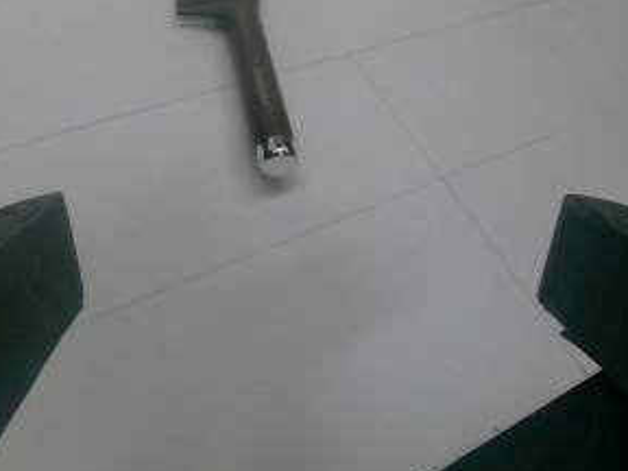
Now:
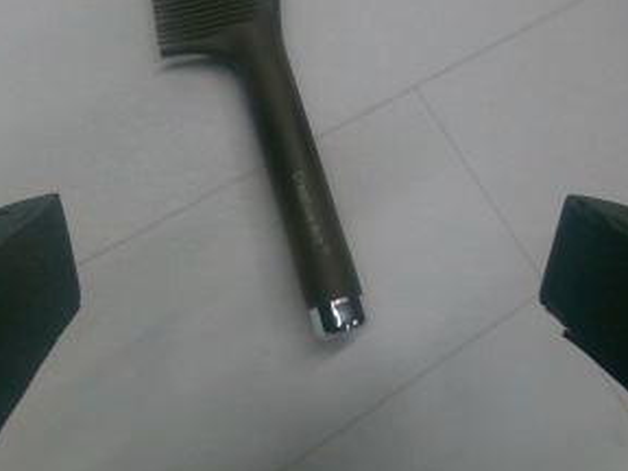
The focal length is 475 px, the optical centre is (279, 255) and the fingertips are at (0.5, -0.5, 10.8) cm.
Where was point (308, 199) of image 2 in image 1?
[262, 82]
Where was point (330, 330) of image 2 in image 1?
[268, 156]
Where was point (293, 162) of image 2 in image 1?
[254, 65]
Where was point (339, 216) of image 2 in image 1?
[282, 96]
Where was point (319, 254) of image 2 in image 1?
[265, 110]
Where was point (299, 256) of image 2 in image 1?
[251, 117]
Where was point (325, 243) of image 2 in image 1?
[270, 105]
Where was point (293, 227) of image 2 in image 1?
[249, 99]
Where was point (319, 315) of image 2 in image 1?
[261, 145]
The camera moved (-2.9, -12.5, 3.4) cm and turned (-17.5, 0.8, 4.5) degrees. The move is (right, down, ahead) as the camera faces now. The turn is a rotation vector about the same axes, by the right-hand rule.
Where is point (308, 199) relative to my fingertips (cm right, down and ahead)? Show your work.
Same point in image 1: (262, 82)
Lens distortion: small
Without the rotation = (262, 82) rotated by (17.5, -0.8, -4.5) degrees = (229, -107)
Shift in y = -107 − 199 = -306 px
Pixels from centre = -107 − 255 = -362 px
Depth = (focal length × move down − pixels from centre × move ahead) ÷ shift = (475 × (-12.5) − (-362) × 3.4) ÷ (-306) = (-5937.5 − (-1230.8)) ÷ (-306) = -4706.7 ÷ (-306) = 15.4 cm
Right of the camera = (x − centre x) × depth ÷ focal length = (308 − 279) × 15.4 ÷ 475 = 0.9 cm
Down from the camera = (y − centre y) × depth ÷ focal length = (199 − 255) × 15.4 ÷ 475 = -1.8 cm
From the fingertips = (right, down, depth) − fingertips = (0.9, -1.8, 15.4) − (0.5, -0.5, 10.8) = (0.4, -1.3, 4.6) cm
Between the fingers? no
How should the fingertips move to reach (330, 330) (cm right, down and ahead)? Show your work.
Same point in image 1: (268, 156)
Lens distortion: small
Without the rotation = (268, 156) rotated by (17.5, -0.8, -4.5) degrees = (245, -10)
Shift in y = -10 − 330 = -340 px
Pixels from centre = -10 − 255 = -265 px
Depth = (focal length × move down − pixels from centre × move ahead) ÷ shift = (475 × (-12.5) − (-265) × 3.4) ÷ (-340) = (-5937.5 − (-901)) ÷ (-340) = -5036.5 ÷ (-340) = 14.8 cm
Right of the camera = (x − centre x) × depth ÷ focal length = (330 − 279) × 14.8 ÷ 475 = 1.6 cm
Down from the camera = (y − centre y) × depth ÷ focal length = (330 − 255) × 14.8 ÷ 475 = 2.3 cm
From the fingertips = (right, down, depth) − fingertips = (1.6, 2.3, 14.8) − (0.5, -0.5, 10.8) = (1.1, 2.8, 4.0) cm
Between the fingers? no
